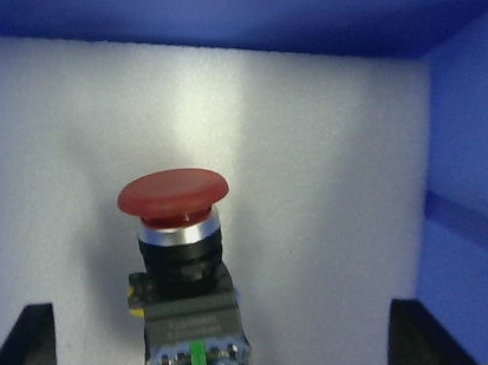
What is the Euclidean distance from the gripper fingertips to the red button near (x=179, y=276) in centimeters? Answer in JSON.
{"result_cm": 2.6}
